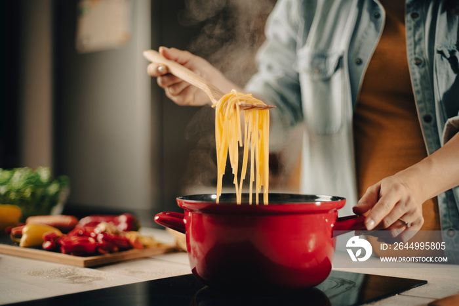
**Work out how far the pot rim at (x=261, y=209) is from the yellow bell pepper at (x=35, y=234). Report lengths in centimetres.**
about 55.8 cm

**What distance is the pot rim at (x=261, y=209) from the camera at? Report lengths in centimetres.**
about 74.3 cm

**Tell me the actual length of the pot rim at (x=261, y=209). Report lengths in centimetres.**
about 21.0 cm

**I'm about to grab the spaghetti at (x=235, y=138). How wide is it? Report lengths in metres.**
about 0.079 m

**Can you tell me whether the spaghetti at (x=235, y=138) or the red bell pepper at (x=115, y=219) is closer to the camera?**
the spaghetti

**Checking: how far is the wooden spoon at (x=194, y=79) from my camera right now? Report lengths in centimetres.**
about 97.1 cm

